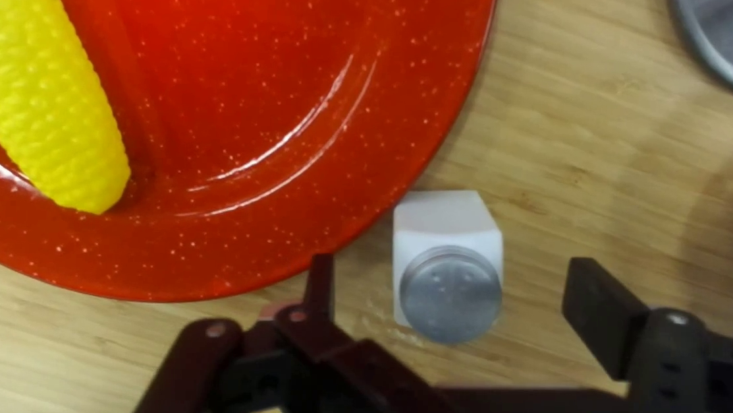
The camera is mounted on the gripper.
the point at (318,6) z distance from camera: 18.5 centimeters.
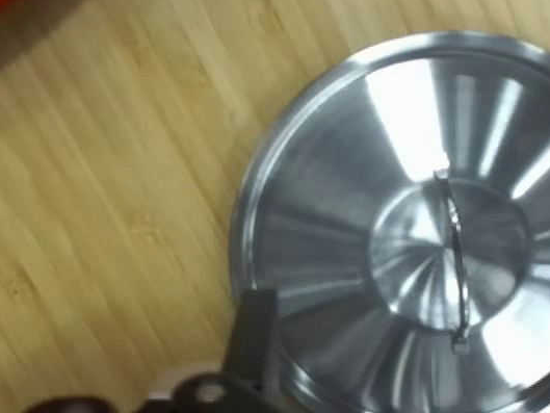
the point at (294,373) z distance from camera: 22.2 centimeters.
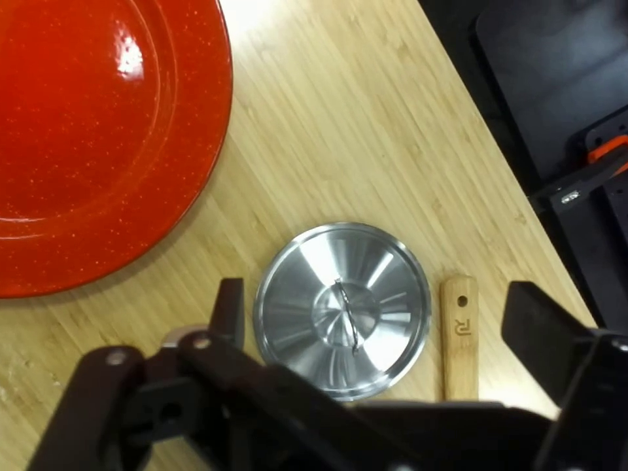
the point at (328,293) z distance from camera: 32.3 centimeters.
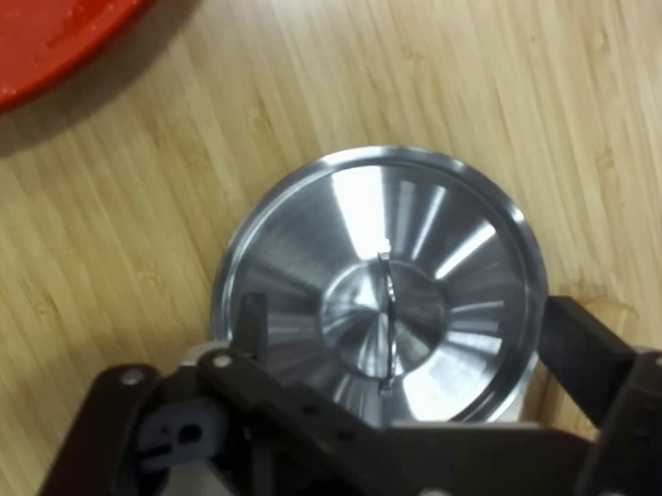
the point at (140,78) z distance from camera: 16.8 centimeters.
